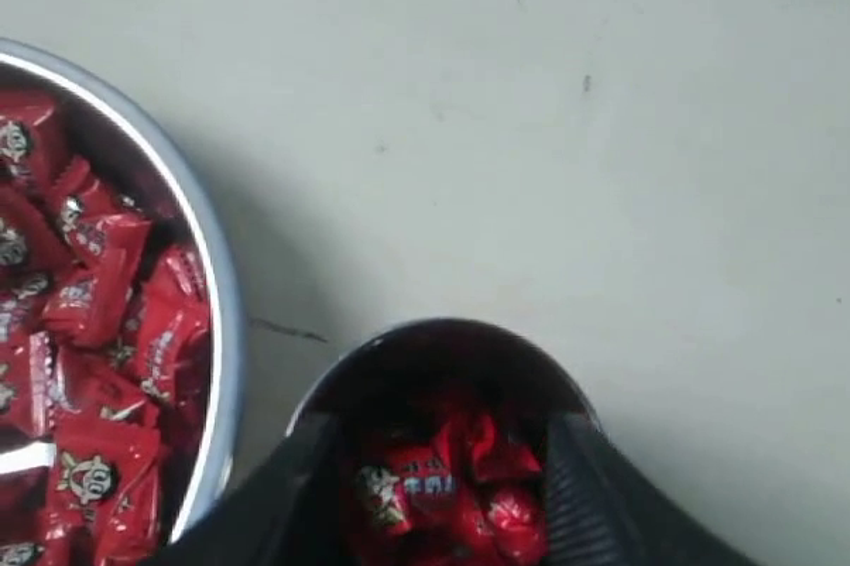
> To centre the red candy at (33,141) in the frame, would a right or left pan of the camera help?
left
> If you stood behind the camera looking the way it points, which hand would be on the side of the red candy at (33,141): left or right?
left
